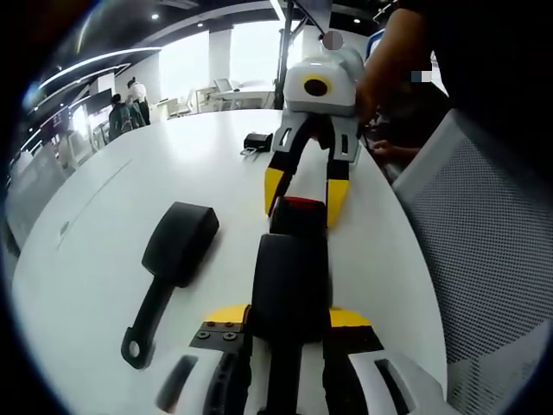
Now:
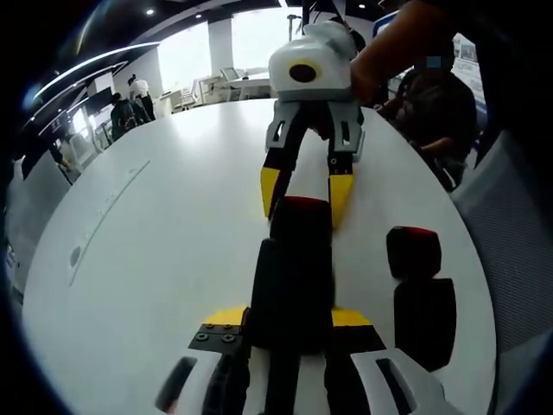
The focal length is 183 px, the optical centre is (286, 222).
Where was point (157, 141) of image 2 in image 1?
[142, 144]
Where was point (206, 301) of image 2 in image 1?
[136, 247]
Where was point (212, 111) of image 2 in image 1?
[192, 120]
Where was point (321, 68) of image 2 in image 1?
moved
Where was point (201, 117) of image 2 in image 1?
[182, 125]
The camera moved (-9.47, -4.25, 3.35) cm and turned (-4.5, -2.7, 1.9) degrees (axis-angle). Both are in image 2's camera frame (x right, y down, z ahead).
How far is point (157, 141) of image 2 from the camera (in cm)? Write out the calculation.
Match in image 1: (142, 144)
Lens distortion: too large to triangulate
Depth: about 37.5 cm
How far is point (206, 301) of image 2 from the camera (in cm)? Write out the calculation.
Match in image 1: (136, 247)
Lens distortion: too large to triangulate
Depth: about 12.8 cm
